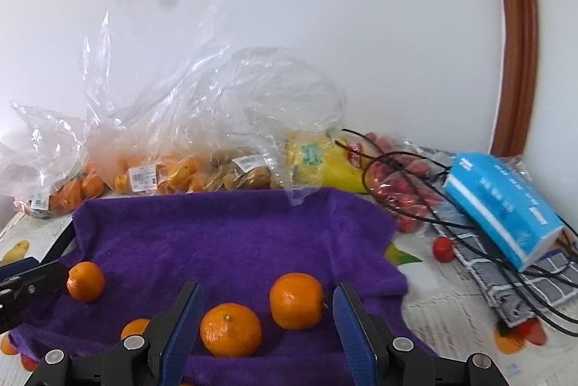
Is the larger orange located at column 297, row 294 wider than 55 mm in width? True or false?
false
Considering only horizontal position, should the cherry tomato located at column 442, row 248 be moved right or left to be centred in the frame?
left
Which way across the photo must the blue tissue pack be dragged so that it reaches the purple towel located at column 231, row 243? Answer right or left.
left
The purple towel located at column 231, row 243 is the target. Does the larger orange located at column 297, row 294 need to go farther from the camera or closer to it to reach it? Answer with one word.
farther
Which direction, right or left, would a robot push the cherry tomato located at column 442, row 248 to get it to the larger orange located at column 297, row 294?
left
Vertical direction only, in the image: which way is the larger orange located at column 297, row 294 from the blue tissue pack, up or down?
down
